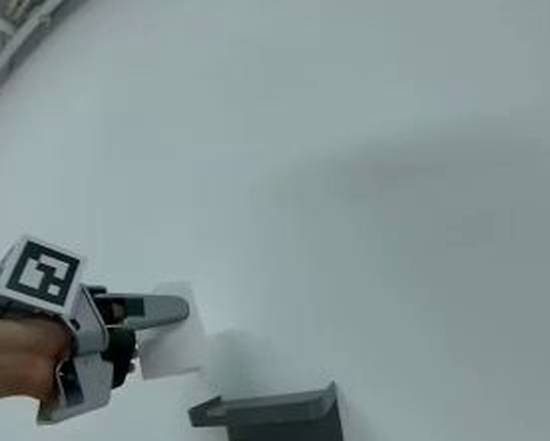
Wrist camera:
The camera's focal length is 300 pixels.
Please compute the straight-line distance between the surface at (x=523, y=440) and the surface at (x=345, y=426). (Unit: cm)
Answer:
Roughly 22.6 centimetres
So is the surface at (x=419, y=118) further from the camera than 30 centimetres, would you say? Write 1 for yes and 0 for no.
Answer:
1
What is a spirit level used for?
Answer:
A spirit level is used to check whether a surface is perfectly horizontal or vertical.
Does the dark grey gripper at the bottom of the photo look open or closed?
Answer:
It looks open.
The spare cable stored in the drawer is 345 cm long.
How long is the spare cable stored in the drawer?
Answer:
The spare cable is 345 cm long.
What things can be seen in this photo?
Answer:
A hand, a grey hand-held device, a marker cube, a white rectangular piece, a dark grey gripper and a pale surface.
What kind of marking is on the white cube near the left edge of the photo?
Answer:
It has a black and white square pattern, like a fiducial marker.
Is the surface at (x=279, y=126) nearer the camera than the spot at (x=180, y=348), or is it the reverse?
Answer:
The spot at (x=180, y=348)
